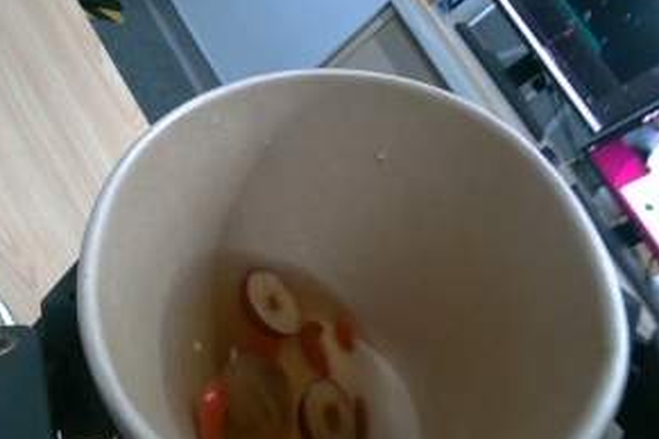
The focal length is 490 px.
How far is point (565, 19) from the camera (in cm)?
150.8
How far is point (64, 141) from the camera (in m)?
0.415
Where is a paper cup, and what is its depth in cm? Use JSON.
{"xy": [361, 281], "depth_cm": 13.5}
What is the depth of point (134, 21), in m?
1.656
